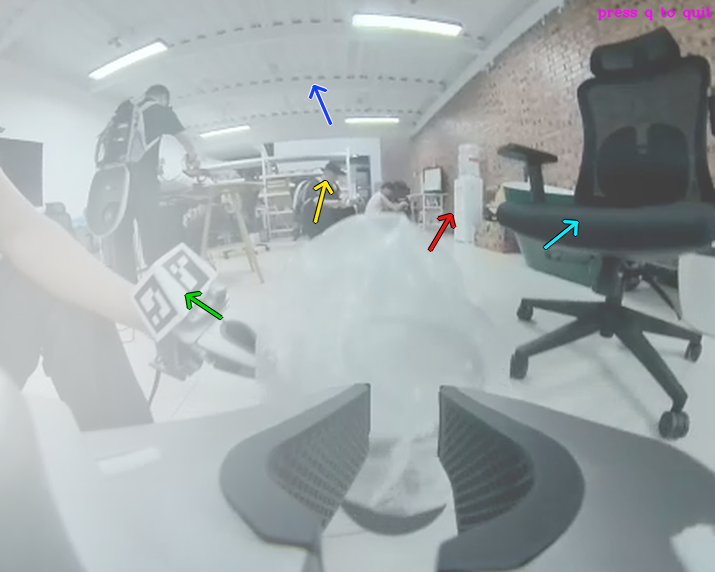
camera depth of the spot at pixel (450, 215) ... 4.05 meters
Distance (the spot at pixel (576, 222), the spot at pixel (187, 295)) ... 0.62 meters
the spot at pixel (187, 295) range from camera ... 0.26 meters
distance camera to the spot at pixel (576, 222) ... 0.35 meters
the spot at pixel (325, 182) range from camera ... 2.85 meters
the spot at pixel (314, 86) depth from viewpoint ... 3.86 meters
